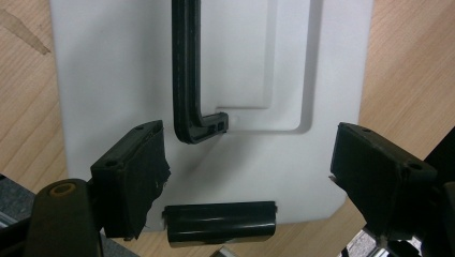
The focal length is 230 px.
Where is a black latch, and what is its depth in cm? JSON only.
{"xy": [220, 222], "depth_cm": 14.2}
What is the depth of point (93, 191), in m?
0.067
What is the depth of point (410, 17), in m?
0.167
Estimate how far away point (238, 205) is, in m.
0.147
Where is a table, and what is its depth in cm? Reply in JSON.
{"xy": [412, 69], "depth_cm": 17.4}
